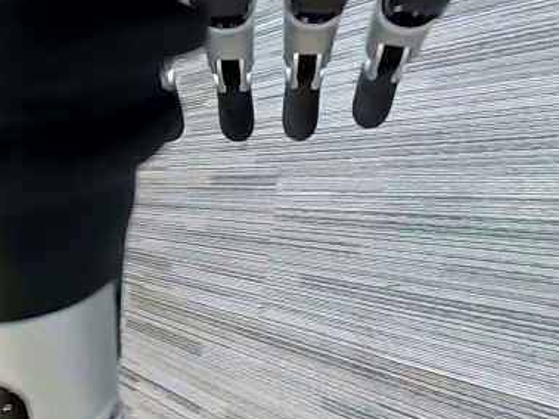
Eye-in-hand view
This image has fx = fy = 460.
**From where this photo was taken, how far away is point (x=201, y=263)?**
92.7 cm

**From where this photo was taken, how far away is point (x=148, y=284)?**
102.0 cm

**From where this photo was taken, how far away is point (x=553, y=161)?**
59.3 cm

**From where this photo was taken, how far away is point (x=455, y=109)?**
67.0 cm

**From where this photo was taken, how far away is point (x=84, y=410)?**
6.7 cm

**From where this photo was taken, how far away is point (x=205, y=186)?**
94.9 cm

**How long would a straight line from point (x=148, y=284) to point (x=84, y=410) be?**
100.0 cm

